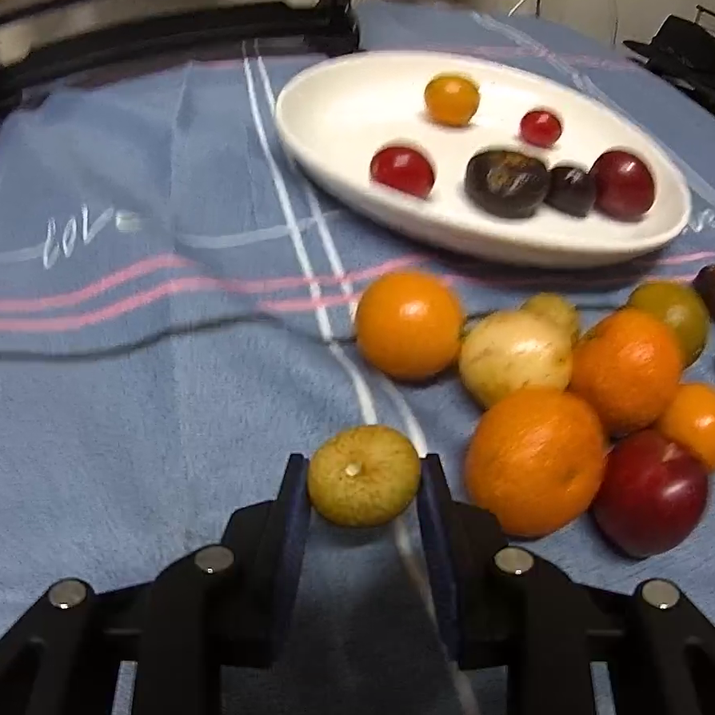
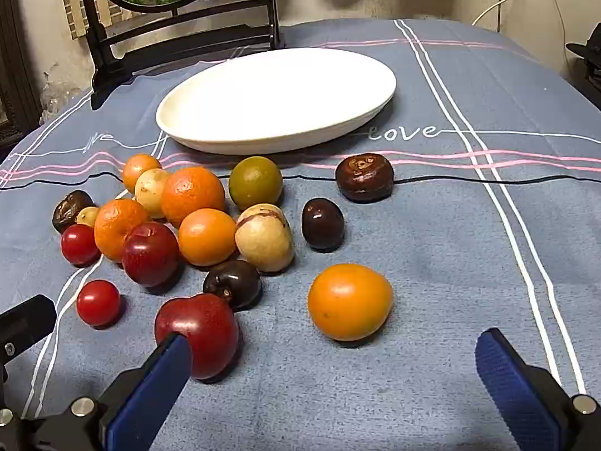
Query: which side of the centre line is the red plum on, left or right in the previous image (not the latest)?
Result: Right
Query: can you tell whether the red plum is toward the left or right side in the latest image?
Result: Left
